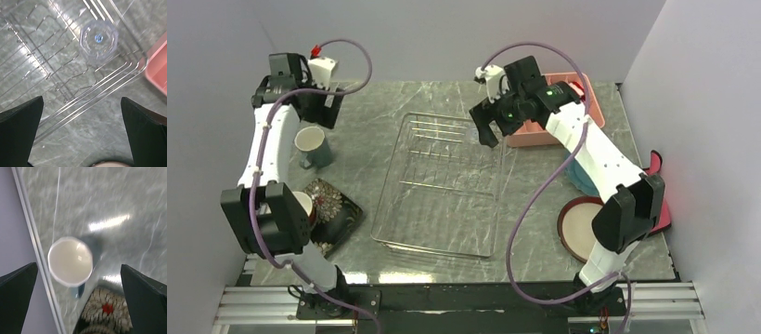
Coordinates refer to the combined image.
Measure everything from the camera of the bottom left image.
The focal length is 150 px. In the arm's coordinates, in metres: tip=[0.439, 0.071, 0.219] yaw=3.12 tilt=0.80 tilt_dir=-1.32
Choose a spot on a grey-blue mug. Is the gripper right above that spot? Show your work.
Grey-blue mug: pixel (70, 261)
Going straight down, the gripper lands at: (106, 247)
Error right in the picture ~ -0.060 m
Error up in the picture ~ -0.023 m
Picture right, in the arm's axes = (cos(yaw), sin(yaw)) = (cos(3.12), sin(3.12)) = (-1.000, 0.022)
Picture up, in the arm's axes = (-sin(yaw), cos(yaw)) = (-0.022, -1.000)
Move = error right * picture right + error up * picture up = -0.060 * (-1.000, 0.022) + (-0.023) * (-0.022, -1.000) = (0.061, 0.022) m
Goal = tip + move = (0.439, 0.071) + (0.061, 0.022) = (0.500, 0.093) m
Length of the move = sqrt(0.061**2 + 0.022**2) = 0.065 m
Lined up (within 0.02 m)? 0.065 >= 0.02, so no
